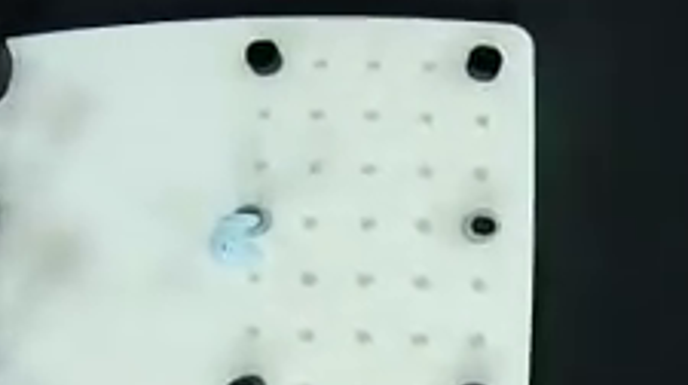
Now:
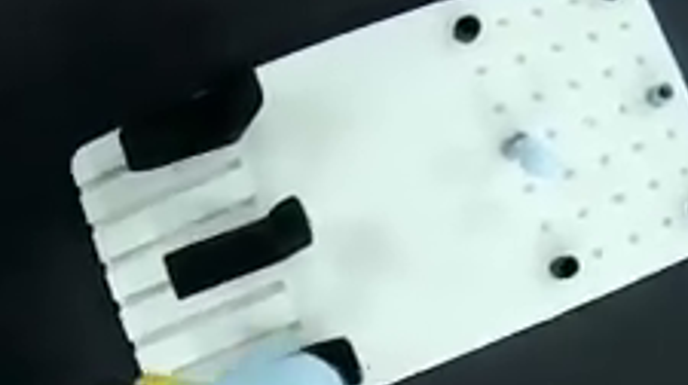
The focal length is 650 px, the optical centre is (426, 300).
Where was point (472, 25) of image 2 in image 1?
[271, 54]
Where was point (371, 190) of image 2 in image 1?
[85, 206]
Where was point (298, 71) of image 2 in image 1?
[81, 47]
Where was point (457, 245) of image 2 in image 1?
[142, 307]
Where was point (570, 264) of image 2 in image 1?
out of view
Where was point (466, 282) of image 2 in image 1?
[136, 352]
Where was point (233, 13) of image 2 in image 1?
out of view
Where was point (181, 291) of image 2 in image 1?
out of view
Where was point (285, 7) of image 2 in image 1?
out of view
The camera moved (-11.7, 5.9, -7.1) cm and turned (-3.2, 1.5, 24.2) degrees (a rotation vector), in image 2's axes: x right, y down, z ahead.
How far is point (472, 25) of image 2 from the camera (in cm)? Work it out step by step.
Match in image 1: (271, 54)
Lens distortion: too large to triangulate
Depth: about 28.1 cm
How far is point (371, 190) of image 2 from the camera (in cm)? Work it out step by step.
Match in image 1: (85, 206)
Lens distortion: too large to triangulate
Depth: about 28.8 cm
